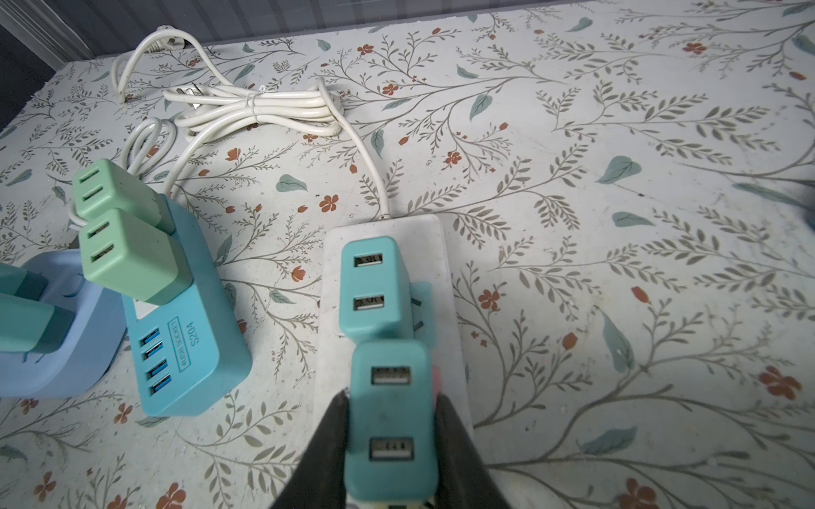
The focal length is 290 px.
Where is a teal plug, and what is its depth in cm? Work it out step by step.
Location: (390, 445)
Edge pixels: (349, 420), (433, 420)
Apparent span = 433 − 349 = 84 px
Real span ≈ 2.4 cm
Depth = focal length × real span / apparent span = 290 × 2.4 / 84 = 8.3 cm
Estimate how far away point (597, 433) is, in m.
0.144
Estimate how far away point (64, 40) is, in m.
0.454
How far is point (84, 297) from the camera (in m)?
0.199
